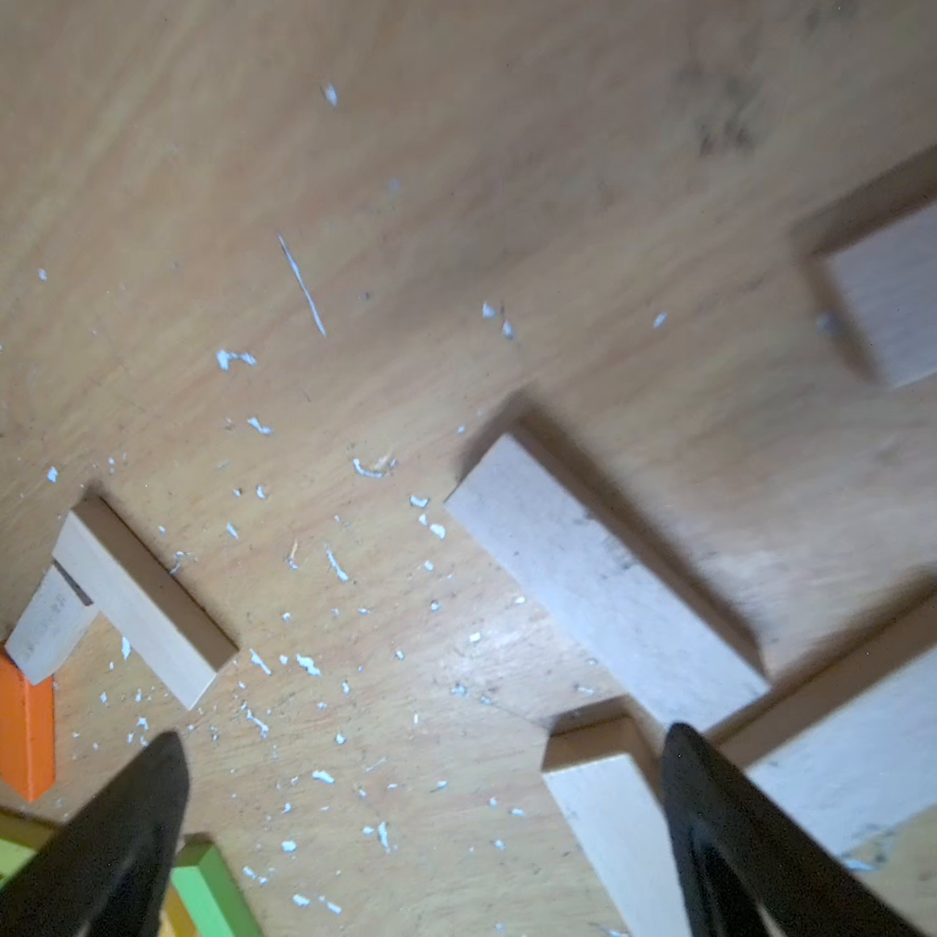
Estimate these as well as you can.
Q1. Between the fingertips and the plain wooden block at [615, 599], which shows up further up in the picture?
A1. The plain wooden block at [615, 599].

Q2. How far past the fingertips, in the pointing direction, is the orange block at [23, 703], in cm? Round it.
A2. About 13 cm.

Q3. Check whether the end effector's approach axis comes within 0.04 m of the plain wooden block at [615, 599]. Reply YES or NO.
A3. NO.

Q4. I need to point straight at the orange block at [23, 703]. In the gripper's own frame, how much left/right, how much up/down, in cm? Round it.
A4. 20 cm left, then 14 cm down.

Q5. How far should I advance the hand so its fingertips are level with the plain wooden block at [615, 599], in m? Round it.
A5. About 0.05 m.

